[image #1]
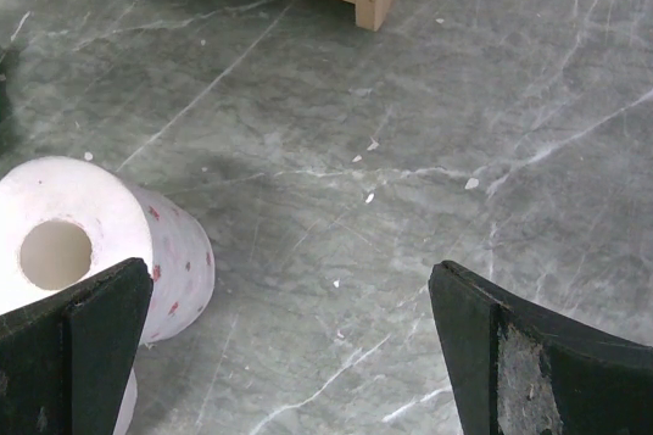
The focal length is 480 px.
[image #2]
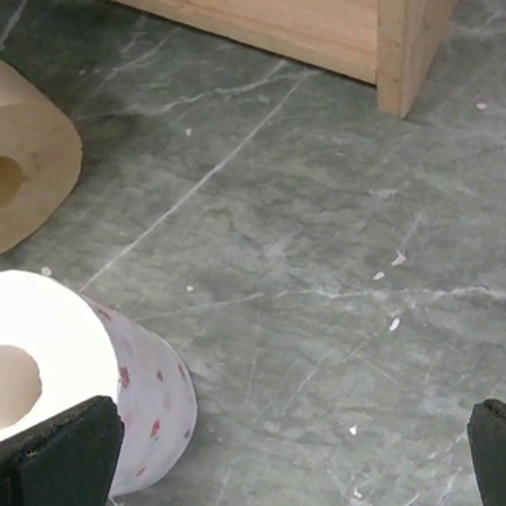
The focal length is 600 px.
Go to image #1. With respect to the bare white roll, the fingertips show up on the right side of the frame.
